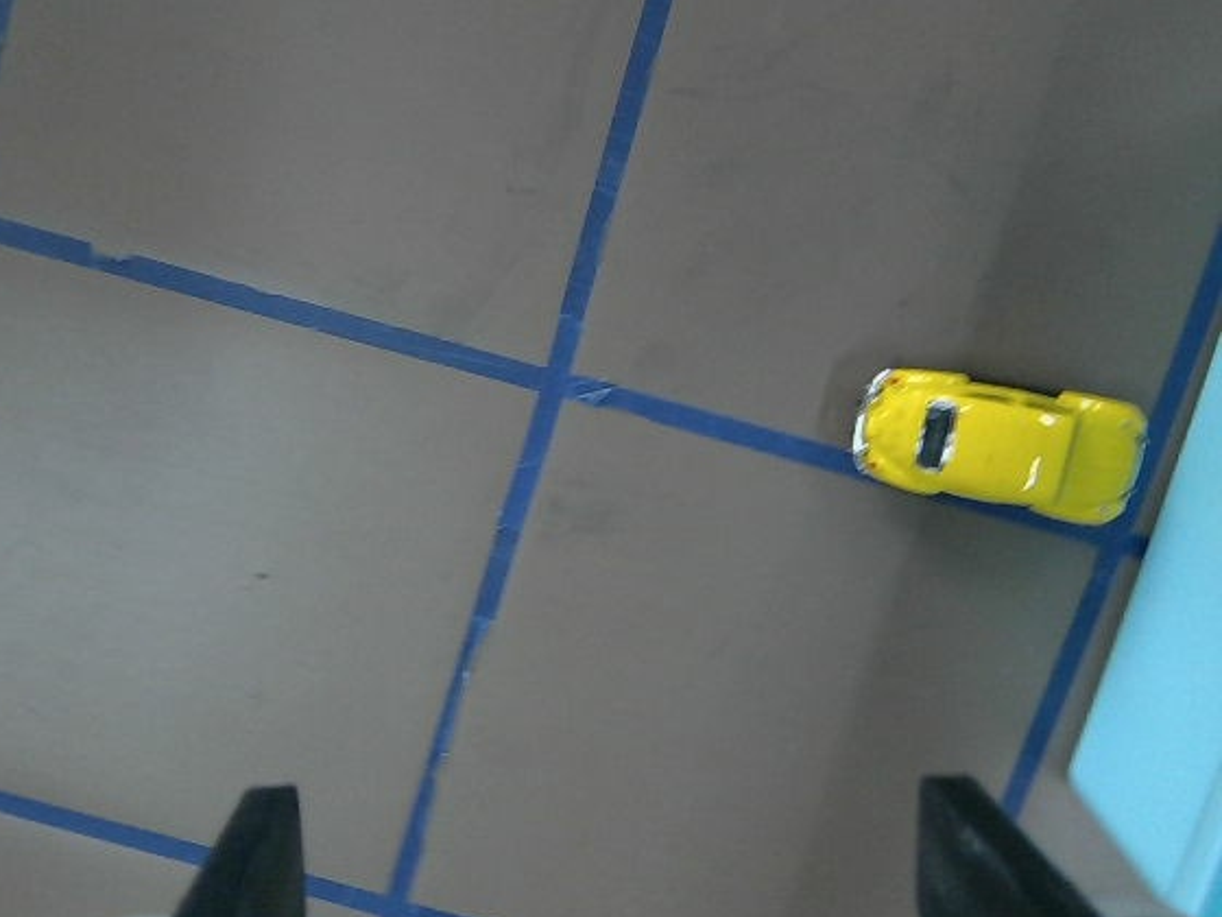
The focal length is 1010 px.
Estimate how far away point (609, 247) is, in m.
0.395
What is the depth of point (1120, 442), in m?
0.378
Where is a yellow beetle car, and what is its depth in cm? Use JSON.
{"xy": [1059, 457], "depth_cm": 37.1}
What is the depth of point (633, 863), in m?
0.437
